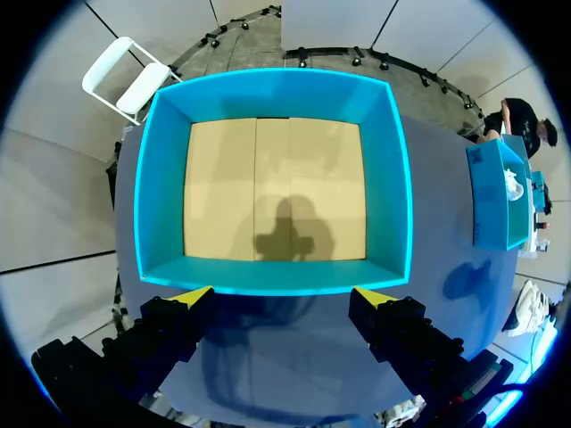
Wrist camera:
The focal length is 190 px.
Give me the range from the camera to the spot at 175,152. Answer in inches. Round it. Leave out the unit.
12

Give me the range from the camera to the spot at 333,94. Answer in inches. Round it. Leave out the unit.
10

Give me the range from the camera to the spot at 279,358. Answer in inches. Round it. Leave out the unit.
13

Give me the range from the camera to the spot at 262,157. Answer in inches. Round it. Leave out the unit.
13

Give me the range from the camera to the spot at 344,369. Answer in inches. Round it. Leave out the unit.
14

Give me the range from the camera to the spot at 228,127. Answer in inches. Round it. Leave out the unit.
13

